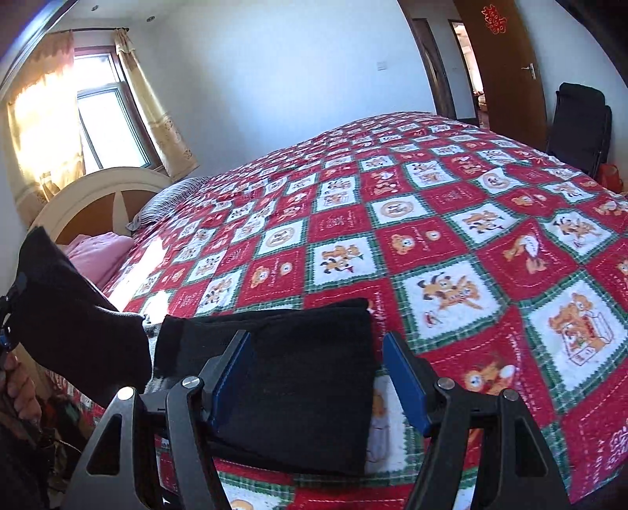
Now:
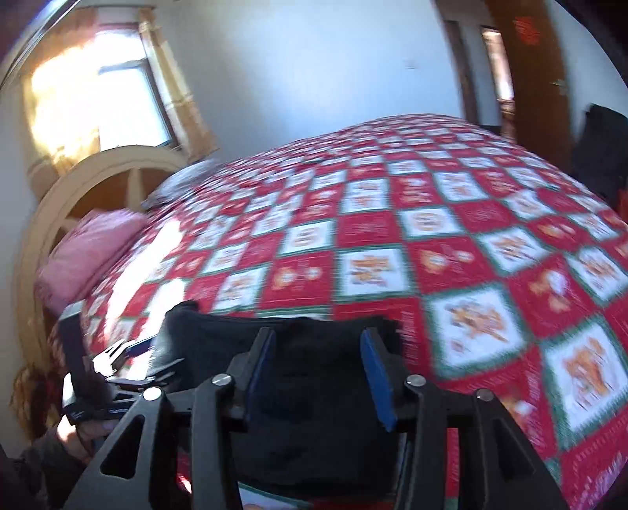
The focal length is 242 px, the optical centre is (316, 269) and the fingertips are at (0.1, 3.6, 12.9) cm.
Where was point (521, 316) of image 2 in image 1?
[496, 282]
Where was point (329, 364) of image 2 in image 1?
[304, 349]
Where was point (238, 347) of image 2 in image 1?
[219, 346]
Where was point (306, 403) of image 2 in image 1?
[286, 388]
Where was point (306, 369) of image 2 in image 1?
[282, 357]
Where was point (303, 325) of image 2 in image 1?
[276, 318]
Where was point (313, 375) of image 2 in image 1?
[290, 362]
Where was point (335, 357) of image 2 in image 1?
[309, 343]
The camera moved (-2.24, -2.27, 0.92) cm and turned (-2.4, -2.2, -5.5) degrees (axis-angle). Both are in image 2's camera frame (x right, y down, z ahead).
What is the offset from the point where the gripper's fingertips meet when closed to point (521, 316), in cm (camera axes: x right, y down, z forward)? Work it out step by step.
Same point in image 1: (496, 282)
Lens distortion: too large to triangulate
Depth by eye ≈ 15.8 cm
Right of the camera ≈ 18.8 cm
Down from the camera ≈ 4.2 cm
From the fingertips = (right, down, depth) - fingertips = (18.8, 4.2, 15.8) - (0.1, 3.6, 12.9) = (18.7, 0.6, 2.9) cm
Would the fingertips close on that exact spot? no
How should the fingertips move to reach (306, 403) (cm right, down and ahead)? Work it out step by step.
Same point in image 1: (286, 388)
Lens distortion: too large to triangulate
Depth by eye ≈ 17.1 cm
Right of the camera ≈ -0.8 cm
Down from the camera ≈ 10.6 cm
From the fingertips = (right, down, depth) - fingertips = (-0.8, 10.6, 17.1) - (0.1, 3.6, 12.9) = (-0.9, 7.0, 4.2) cm
Would the fingertips close on that exact spot? no
